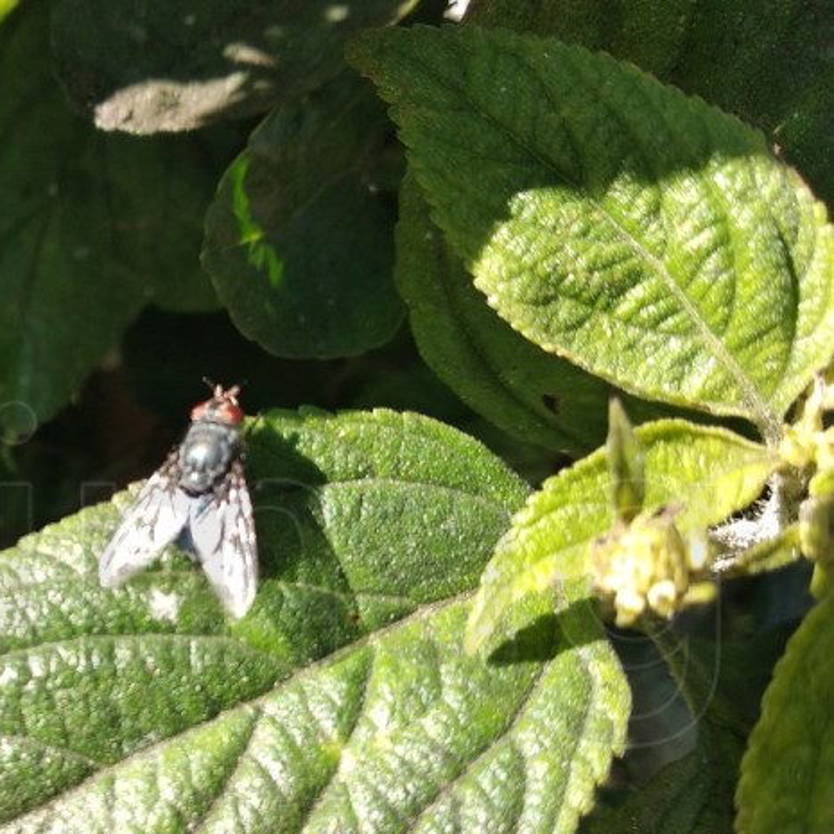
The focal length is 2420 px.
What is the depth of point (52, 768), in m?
0.144
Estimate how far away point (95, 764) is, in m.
0.145
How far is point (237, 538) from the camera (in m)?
0.149
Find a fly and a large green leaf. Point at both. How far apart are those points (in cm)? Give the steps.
Fly: pixel (196, 508), depth ≈ 15.1 cm
Large green leaf: pixel (182, 772), depth ≈ 14.4 cm
Offset across the image ≈ 1.6 cm
Depth offset = 15.1 − 14.4 = 0.7 cm
Total distance = √(offset across the image² + depth offset²) = √(1.6² + 0.7²) = 1.7 cm
